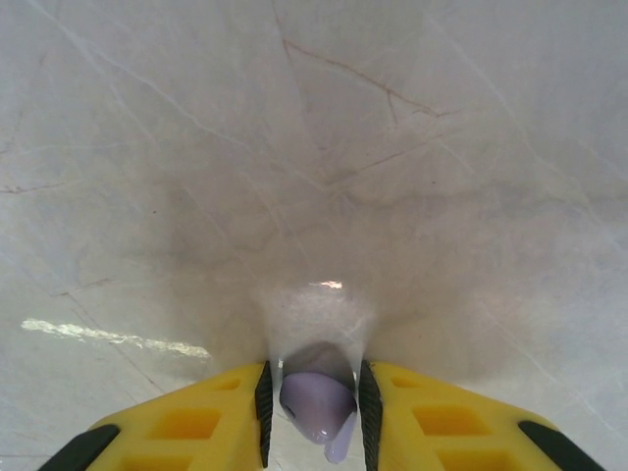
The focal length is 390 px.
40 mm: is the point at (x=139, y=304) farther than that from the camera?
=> yep
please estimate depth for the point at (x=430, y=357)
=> It's 88 mm away.
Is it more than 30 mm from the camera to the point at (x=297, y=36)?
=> yep
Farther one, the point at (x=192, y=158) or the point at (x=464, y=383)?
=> the point at (x=464, y=383)
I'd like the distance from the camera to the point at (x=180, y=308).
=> Around 82 mm.
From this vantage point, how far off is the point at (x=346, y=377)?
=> The camera is 92 mm from the point at (x=346, y=377).
